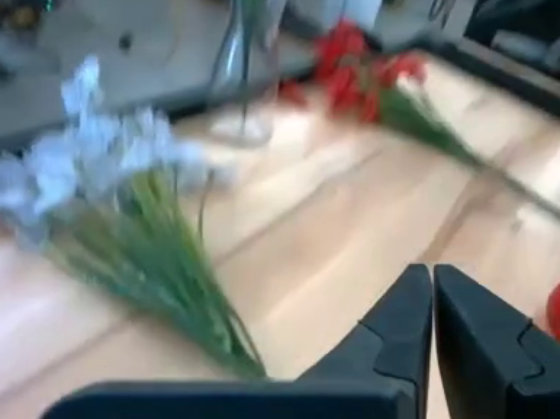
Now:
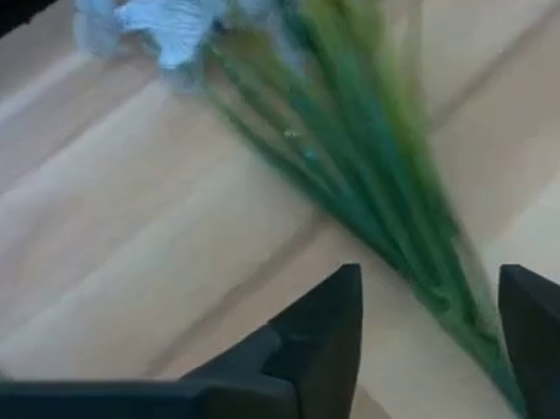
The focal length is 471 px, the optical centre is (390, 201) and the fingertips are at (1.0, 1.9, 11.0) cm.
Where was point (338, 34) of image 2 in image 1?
[153, 203]
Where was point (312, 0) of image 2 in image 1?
[139, 186]
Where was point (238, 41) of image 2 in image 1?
[84, 219]
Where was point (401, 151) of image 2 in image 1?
[191, 256]
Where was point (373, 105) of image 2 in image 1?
[176, 235]
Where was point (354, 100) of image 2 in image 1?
[164, 235]
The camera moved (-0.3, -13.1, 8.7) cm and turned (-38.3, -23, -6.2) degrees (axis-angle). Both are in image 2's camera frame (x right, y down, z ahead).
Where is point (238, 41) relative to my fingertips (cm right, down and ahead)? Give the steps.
Match in image 1: (84, 219)
Lens distortion: small
Without the rotation = (84, 219) rotated by (38.3, 23, 6.2) degrees = (291, -145)
Parallax in y = -145 - 41 = -186 px
Pixels from centre = -145 - 201 = -346 px
Depth = (focal length * move down - pixels from centre * move ahead) / parallax = (471 * (-13.1) - (-346) * 8.7) / (-186) = (-6170.1 - (-3010.2)) / (-186) = -3159.9 / (-186) = 17.0 cm
Right of the camera = (x - centre x) * depth / focal length = (238 - 390) * 17.0 / 471 = -5.5 cm
Down from the camera = (y - centre y) * depth / focal length = (41 - 201) * 17.0 / 471 = -5.8 cm
From the fingertips = (right, down, depth) - fingertips = (-5.5, -5.8, 17.0) - (1.0, 1.9, 11.0) = (-6.5, -7.7, 6.0) cm
If I closed now, would that point be between the fingertips? no
